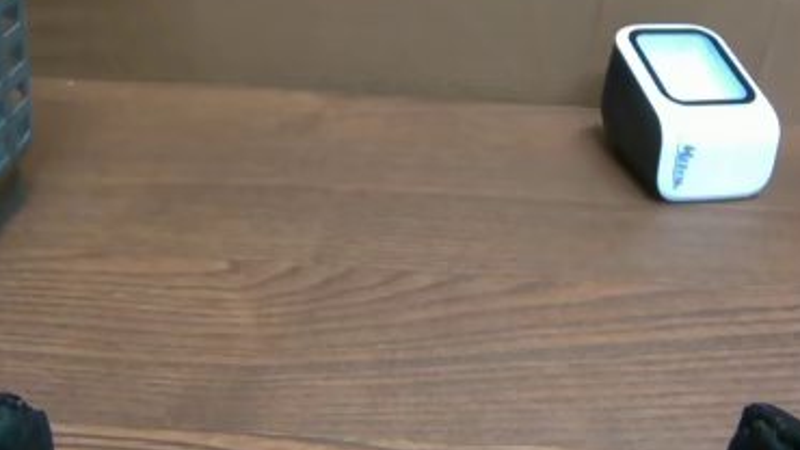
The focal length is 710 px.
estimated width of the scanner = 4.7 inches
